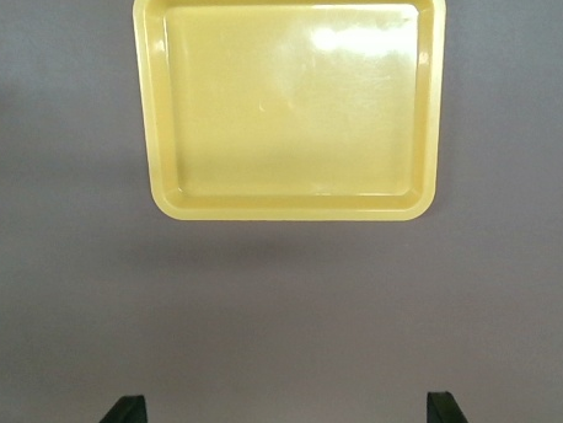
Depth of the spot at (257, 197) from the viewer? ~58.7 centimeters.
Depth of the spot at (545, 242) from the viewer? ~55.6 centimeters.
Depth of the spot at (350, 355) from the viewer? ~62.5 centimeters.
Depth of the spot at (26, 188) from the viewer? ~62.6 centimeters.
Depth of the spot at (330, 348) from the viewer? ~62.6 centimeters.
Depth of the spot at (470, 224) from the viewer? ~56.3 centimeters.
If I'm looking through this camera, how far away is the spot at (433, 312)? ~59.6 centimeters.
